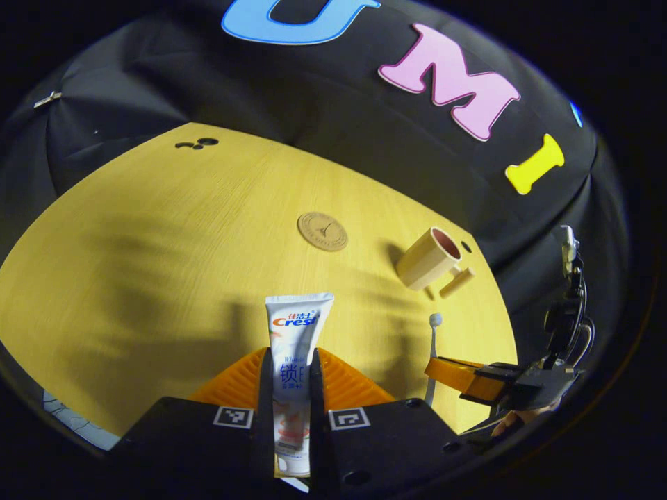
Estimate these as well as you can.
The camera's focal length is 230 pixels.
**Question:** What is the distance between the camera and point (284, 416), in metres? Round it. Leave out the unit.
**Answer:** 0.09

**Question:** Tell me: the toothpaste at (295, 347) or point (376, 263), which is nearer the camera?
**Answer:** toothpaste at (295, 347)

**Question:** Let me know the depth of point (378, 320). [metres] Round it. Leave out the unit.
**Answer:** 0.30

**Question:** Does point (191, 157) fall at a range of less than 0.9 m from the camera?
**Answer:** Yes.

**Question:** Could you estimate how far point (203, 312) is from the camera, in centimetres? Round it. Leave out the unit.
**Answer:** 19

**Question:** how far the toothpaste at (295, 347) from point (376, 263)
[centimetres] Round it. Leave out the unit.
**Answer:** 28

